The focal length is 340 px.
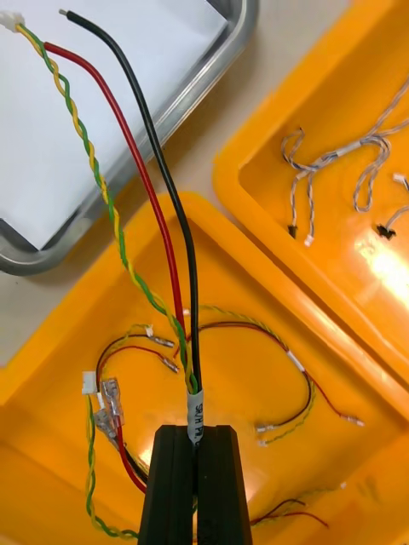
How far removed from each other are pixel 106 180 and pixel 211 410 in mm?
219

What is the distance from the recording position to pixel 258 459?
1.063 feet

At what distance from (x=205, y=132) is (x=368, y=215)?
0.475ft

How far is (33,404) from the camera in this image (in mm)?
300

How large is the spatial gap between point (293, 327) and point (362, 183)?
0.425 feet

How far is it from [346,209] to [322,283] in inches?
3.40

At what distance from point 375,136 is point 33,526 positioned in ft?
1.354

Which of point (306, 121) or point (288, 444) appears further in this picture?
point (288, 444)

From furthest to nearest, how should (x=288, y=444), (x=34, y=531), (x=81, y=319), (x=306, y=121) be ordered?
(x=288, y=444)
(x=34, y=531)
(x=306, y=121)
(x=81, y=319)

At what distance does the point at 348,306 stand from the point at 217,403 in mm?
153

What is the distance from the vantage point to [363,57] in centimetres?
24.0

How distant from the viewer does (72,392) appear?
299mm

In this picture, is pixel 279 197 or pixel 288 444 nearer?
pixel 279 197

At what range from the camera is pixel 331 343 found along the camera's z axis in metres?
0.225

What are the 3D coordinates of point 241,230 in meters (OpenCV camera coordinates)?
(0.028, -0.027, 0.214)

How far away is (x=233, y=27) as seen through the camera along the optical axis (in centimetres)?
21.6

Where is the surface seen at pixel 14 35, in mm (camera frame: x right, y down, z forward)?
(-124, -162, 227)

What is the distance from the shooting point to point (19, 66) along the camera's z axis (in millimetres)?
231

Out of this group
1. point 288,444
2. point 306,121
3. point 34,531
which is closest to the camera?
point 306,121

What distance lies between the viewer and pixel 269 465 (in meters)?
0.327

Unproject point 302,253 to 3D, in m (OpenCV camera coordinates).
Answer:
(0.066, -0.012, 0.209)

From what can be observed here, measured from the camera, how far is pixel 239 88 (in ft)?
0.804

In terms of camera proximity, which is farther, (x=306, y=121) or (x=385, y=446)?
(x=385, y=446)
